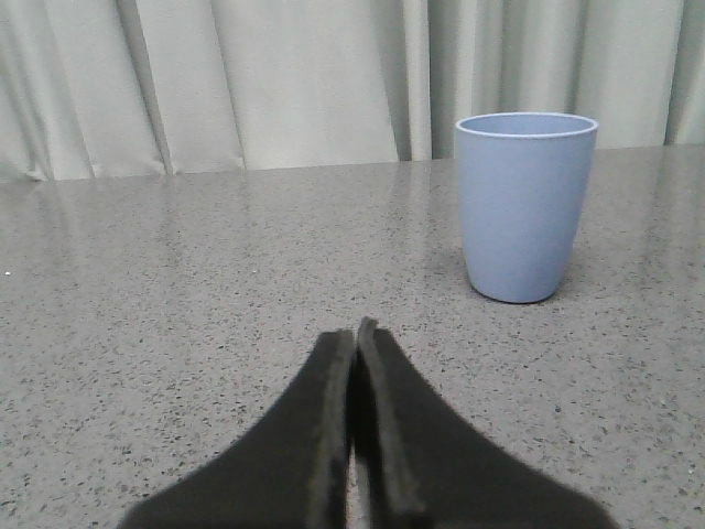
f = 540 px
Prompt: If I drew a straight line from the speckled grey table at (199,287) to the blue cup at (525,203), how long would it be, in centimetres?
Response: The distance is about 22.0cm.

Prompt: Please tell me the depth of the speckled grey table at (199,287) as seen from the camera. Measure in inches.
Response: 14.6in.

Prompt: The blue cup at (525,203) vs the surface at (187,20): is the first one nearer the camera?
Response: yes

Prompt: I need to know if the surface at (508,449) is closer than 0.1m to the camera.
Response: no

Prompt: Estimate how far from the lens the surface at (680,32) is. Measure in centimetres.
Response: Looks like 67.9cm.

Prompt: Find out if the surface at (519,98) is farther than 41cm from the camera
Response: yes

